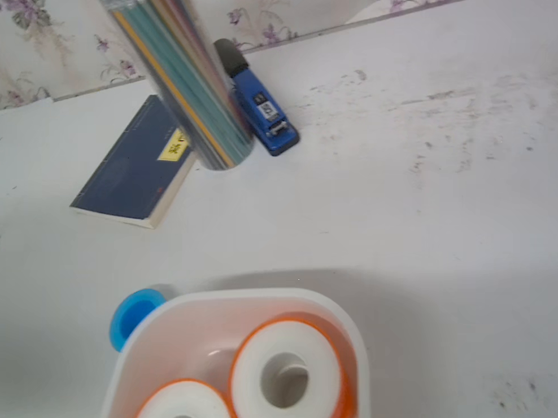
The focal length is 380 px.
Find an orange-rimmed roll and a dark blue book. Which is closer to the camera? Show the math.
Orange-rimmed roll: pixel (286, 353), depth ≈ 23.5 cm
Dark blue book: pixel (135, 182), depth ≈ 43.5 cm
Compare the depths: 23.5 < 43.5
Answer: orange-rimmed roll
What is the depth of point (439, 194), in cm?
32.4
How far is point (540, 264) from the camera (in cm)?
27.0
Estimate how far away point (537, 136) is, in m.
0.325
